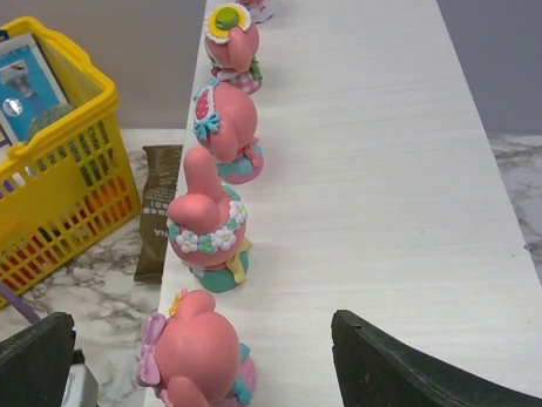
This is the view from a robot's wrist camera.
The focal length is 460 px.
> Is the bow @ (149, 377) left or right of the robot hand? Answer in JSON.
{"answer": "left"}
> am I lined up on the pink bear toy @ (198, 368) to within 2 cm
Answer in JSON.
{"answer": false}
